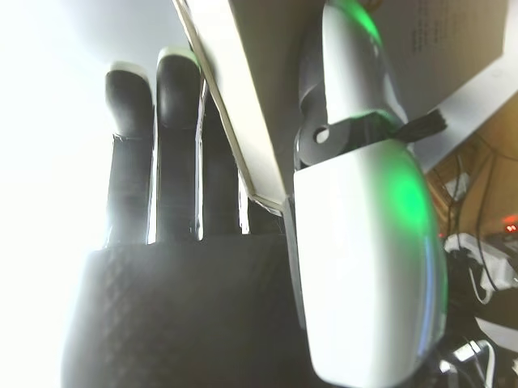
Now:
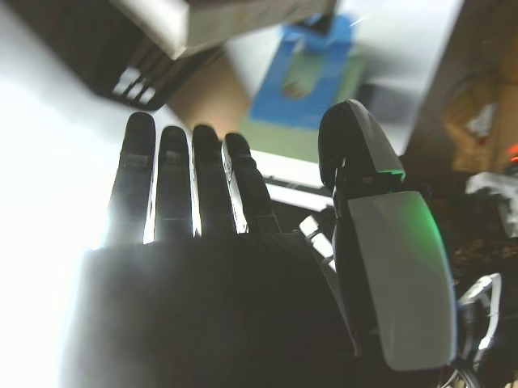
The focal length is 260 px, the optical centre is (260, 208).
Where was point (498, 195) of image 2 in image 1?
[473, 258]
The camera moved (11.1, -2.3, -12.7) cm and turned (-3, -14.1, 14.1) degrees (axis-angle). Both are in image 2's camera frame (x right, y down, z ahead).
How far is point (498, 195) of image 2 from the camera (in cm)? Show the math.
Same point in image 1: (473, 258)
Lens distortion: too large to triangulate
Estimated depth ≈ 62.7 cm
